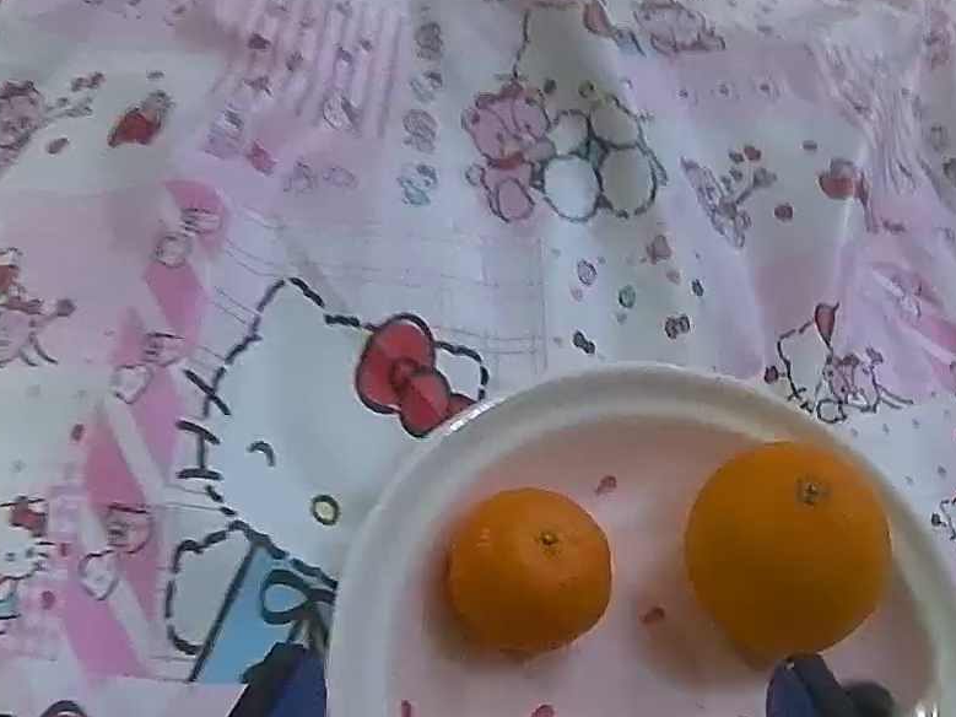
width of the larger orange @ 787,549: 6.0 centimetres
